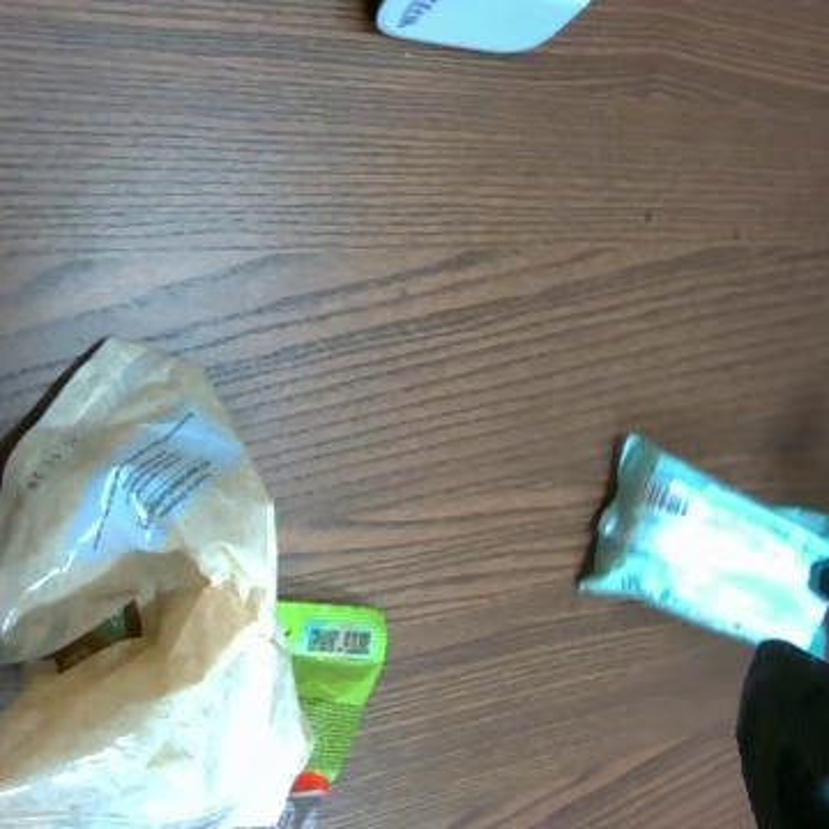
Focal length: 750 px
Give me the fingertip distance to the teal wipes packet. I need it in cm. Digits only.
Answer:
34.4
